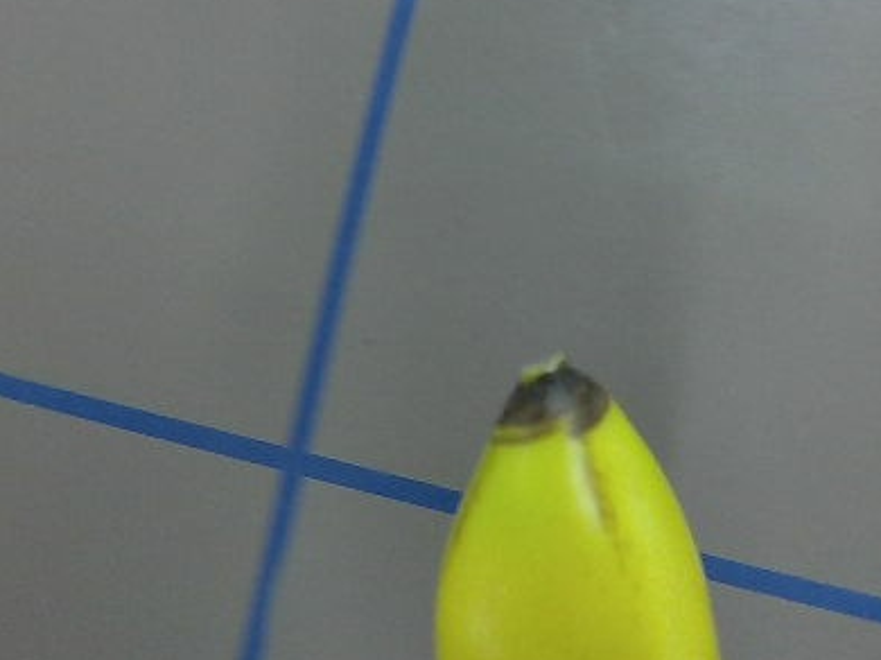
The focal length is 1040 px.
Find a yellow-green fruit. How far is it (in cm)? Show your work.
Position in the image: (572, 624)
Edge pixels: (448, 550), (696, 550)
Span in pixels = 696 - 448 = 248 px
Actual span ≈ 3.2 cm
Depth = focal length * actual span / span in pixels = 1040 * 3.2 / 248 = 13.4 cm
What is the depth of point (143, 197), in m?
0.47
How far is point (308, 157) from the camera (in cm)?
47.1
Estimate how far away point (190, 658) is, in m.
0.44
